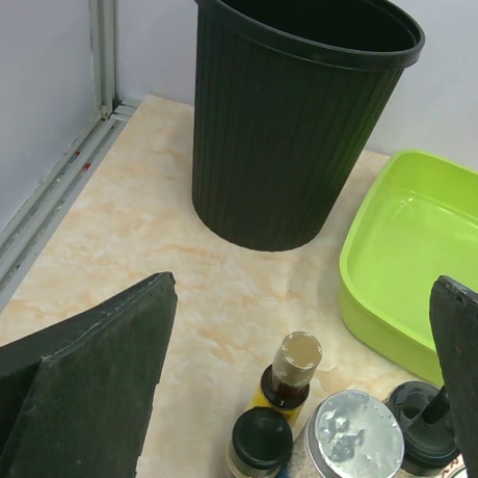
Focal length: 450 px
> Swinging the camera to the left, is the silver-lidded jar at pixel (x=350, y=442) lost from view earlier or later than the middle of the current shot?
earlier
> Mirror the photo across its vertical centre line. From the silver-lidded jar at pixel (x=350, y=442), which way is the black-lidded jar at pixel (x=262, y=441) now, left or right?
right
